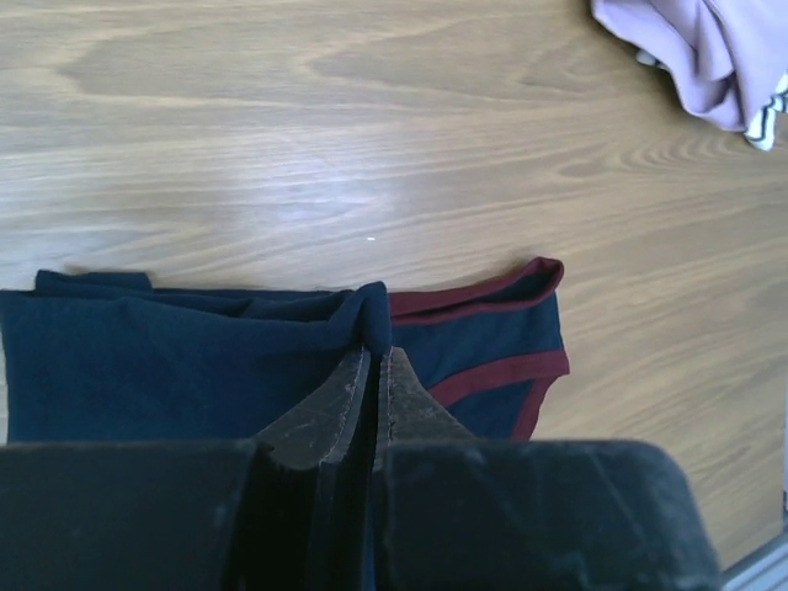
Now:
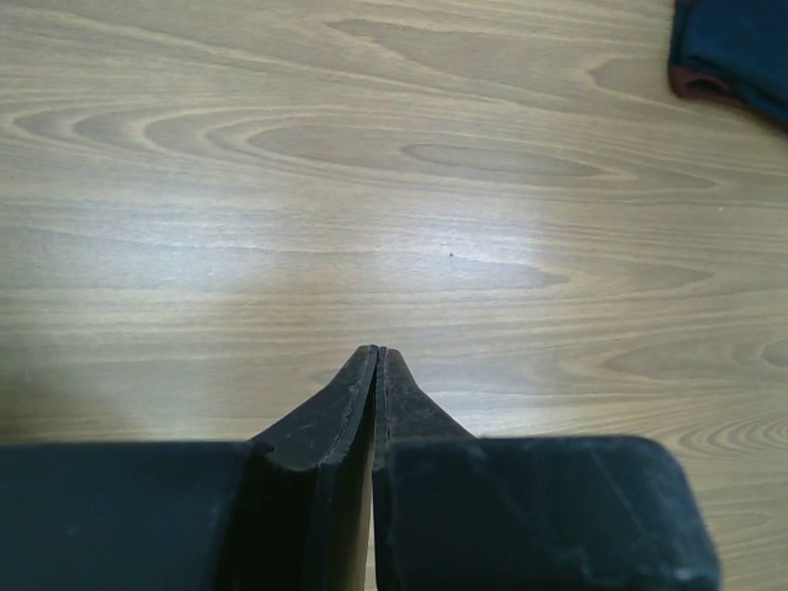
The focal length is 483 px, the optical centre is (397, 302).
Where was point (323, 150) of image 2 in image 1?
out of view
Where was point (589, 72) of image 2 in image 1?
[59, 70]
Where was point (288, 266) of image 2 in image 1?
out of view
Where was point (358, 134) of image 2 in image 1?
out of view
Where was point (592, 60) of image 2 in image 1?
[61, 49]
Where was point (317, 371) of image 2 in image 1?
out of view
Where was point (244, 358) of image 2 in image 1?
out of view
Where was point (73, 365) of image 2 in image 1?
out of view
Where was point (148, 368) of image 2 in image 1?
out of view
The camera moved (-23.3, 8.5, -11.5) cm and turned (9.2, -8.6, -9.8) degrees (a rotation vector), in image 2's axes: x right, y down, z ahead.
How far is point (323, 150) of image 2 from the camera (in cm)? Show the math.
Same point in image 1: out of view, so can't triangulate
Depth by eye ≈ 29.9 cm
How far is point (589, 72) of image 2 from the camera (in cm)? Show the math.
Same point in image 1: (59, 70)
Lens distortion: small
Corrected for the turn = (59, 70) rotated by (-9.2, 8.6, 9.8) degrees = (205, 133)
Disparity in x = 205 − 589 = -384 px
Pixels from centre = 205 − 397 = -192 px
Depth = (focal length × move right − pixels from centre × move ahead) / disparity = (483 × (-23.3) − (-192) × (-11.5)) / (-384) = (-11253.9 − 2208) / (-384) = -13461.9 / (-384) = 35.1 cm
